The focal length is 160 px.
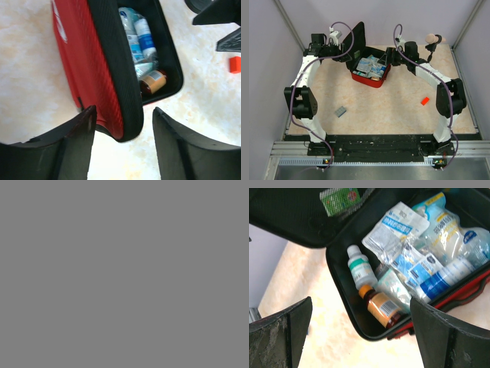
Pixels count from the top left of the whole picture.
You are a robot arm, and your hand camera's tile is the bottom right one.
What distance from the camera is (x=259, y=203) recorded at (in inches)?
9.13

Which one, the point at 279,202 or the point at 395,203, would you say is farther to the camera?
the point at 395,203

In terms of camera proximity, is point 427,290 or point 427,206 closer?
point 427,290

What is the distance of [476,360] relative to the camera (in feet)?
0.21

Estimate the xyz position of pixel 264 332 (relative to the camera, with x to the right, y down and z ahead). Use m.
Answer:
(-0.050, 0.026, 0.075)

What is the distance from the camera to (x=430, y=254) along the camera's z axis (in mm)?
272

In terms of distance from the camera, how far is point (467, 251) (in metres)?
0.24

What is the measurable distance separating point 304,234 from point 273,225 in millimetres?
50

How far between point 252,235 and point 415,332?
2.299 feet

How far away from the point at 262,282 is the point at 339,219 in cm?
59.8

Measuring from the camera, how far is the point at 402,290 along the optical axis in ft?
0.96

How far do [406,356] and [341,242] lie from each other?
261 mm

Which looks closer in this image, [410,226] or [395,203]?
[410,226]

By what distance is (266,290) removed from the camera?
0.67 m

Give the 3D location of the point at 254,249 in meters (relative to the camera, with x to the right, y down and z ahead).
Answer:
(-0.453, -0.114, 0.625)

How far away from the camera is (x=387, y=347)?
1.037ft

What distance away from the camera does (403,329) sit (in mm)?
236
